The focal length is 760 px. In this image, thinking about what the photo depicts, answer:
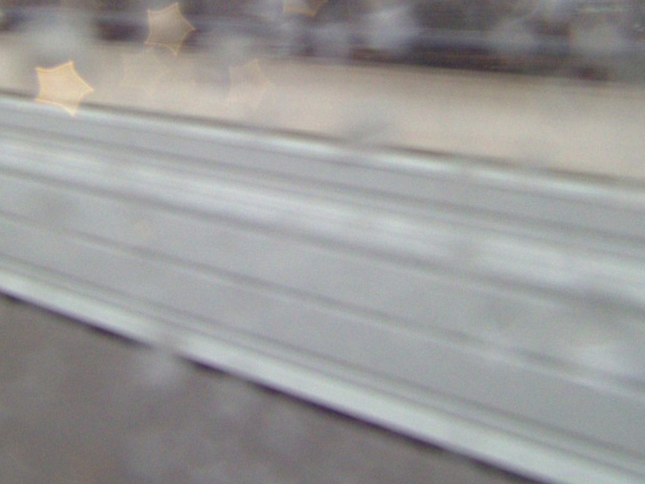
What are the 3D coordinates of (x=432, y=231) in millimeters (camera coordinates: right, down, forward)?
(312, -28, 2238)

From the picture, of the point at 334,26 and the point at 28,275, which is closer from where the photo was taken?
the point at 334,26

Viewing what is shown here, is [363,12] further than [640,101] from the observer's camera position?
No

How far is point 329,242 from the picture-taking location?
236 cm

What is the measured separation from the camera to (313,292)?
237 centimetres

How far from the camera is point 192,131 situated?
2.58m

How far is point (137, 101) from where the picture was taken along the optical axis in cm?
1169

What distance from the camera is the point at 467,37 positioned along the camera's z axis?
2346 millimetres

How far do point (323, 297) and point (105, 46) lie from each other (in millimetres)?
10829

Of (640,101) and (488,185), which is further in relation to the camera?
(640,101)

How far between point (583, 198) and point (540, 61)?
713 cm

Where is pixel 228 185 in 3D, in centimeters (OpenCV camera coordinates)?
(-32, -18, 253)

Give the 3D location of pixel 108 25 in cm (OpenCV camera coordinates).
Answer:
(-347, -336, 1188)

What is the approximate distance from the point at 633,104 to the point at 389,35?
23.0 feet

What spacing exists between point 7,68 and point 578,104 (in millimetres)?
9591

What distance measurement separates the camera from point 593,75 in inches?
368

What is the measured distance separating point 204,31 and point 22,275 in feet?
31.2

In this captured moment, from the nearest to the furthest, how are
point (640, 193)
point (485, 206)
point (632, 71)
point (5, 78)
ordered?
1. point (640, 193)
2. point (485, 206)
3. point (632, 71)
4. point (5, 78)

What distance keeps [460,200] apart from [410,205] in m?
0.15

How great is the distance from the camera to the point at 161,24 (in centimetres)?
1110

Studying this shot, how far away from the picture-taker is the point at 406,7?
7.47ft

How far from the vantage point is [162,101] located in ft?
37.5

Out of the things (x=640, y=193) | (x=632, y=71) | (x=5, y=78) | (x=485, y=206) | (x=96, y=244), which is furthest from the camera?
(x=5, y=78)
